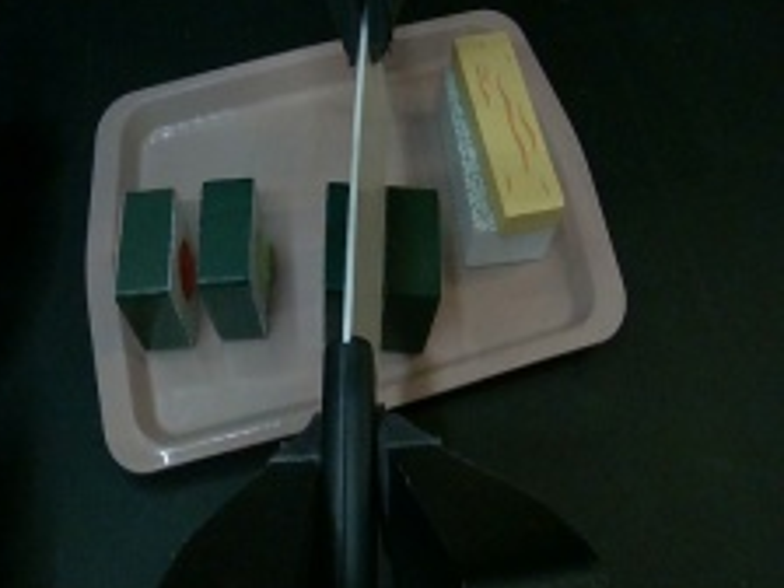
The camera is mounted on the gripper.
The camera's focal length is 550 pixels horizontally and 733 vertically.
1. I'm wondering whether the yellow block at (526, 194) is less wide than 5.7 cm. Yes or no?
yes
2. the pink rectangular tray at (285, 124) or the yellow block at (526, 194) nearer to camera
the yellow block
